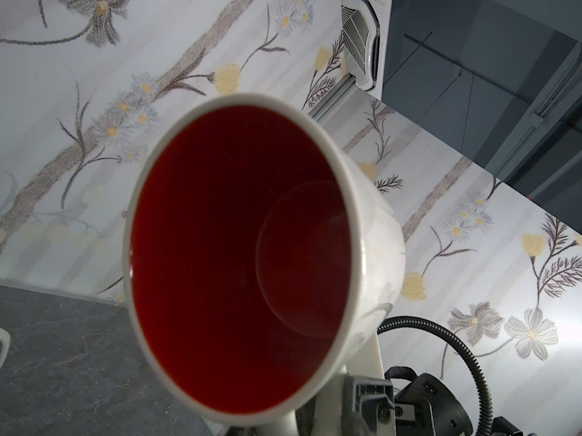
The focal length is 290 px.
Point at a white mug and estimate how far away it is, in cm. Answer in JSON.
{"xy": [159, 305], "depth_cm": 9.8}
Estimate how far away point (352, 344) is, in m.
0.077
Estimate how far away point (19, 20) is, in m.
0.380
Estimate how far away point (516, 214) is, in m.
0.754
